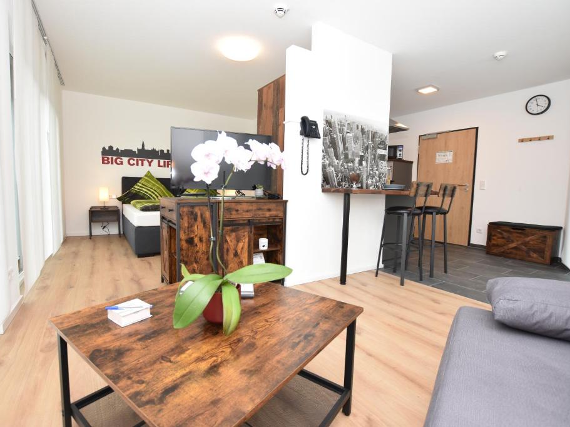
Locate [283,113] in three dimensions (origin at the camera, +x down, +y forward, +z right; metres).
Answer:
(-1.00, 2.90, -0.02)

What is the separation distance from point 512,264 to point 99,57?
6.01 m

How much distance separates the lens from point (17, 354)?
1.50 meters

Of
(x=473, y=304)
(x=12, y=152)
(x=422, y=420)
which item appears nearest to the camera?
(x=422, y=420)

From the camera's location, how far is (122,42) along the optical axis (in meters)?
3.21

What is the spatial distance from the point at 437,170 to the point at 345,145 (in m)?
3.41

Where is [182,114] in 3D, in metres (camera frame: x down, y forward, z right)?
(-2.06, 5.99, -2.15)

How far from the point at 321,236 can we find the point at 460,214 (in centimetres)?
358

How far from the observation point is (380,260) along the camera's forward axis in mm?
3441

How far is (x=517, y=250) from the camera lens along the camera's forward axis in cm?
426

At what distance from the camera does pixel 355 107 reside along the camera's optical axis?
3128mm

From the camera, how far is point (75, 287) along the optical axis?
256 cm

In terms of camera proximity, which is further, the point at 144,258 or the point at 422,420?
the point at 144,258

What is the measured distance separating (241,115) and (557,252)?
5.98 metres

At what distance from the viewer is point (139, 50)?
343 centimetres

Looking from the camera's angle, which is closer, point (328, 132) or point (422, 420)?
point (422, 420)

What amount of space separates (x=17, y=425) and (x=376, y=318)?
6.49 ft

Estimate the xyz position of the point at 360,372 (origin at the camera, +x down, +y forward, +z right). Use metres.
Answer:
(0.81, 1.48, 0.38)

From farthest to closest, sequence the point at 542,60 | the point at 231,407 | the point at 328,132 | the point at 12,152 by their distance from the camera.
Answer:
the point at 542,60
the point at 328,132
the point at 12,152
the point at 231,407

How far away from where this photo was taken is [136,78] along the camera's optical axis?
429 centimetres

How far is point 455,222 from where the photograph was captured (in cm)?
536

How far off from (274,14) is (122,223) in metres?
4.35

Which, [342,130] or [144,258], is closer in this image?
[342,130]
